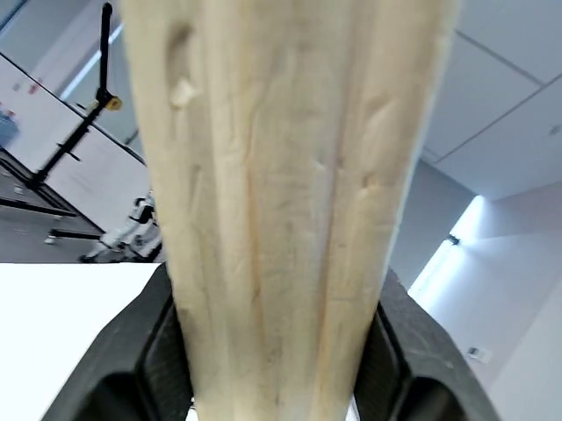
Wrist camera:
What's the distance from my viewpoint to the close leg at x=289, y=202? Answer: 5 cm.
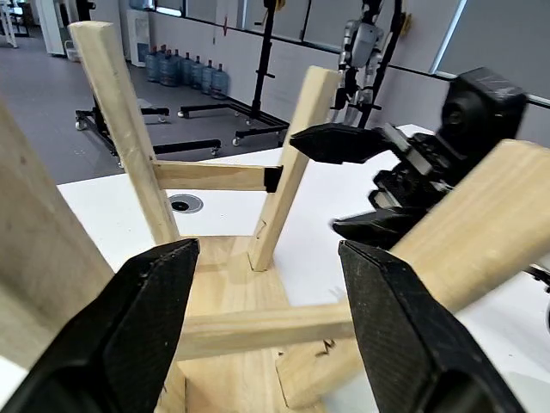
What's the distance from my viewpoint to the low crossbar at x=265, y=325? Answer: 13 cm.
